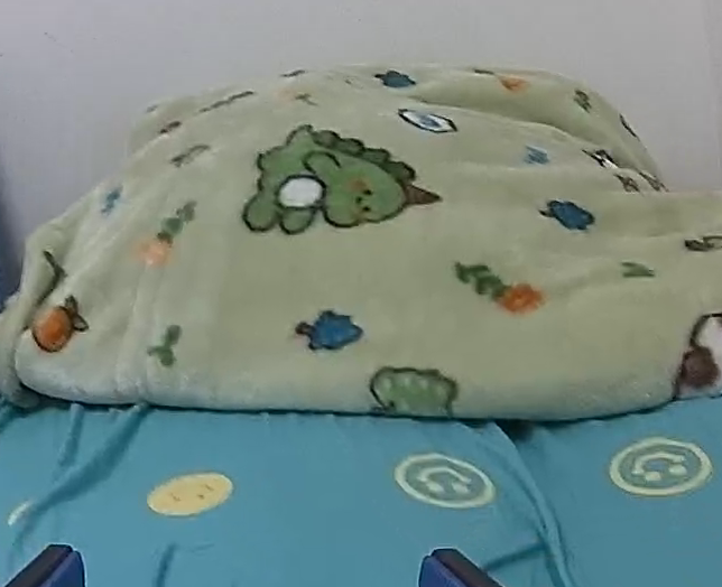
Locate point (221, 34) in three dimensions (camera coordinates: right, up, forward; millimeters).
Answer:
(-220, 429, 1323)

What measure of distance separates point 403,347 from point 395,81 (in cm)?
62.0

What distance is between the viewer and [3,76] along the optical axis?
134.3cm

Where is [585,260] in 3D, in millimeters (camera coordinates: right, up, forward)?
(210, 33, 766)

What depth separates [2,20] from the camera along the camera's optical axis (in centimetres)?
131.8

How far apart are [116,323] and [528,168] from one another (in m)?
0.47

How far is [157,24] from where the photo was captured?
131.9cm

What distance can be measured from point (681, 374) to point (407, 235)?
298mm

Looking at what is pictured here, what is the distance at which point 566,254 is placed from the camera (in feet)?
2.57

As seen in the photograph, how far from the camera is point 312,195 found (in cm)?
86.0

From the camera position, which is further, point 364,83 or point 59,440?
point 364,83

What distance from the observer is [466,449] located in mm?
638

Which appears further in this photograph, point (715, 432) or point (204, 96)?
point (204, 96)

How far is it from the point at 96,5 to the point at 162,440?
0.90 meters

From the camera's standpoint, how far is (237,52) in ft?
4.36

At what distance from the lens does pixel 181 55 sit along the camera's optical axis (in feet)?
4.37

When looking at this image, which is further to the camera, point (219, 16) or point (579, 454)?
point (219, 16)
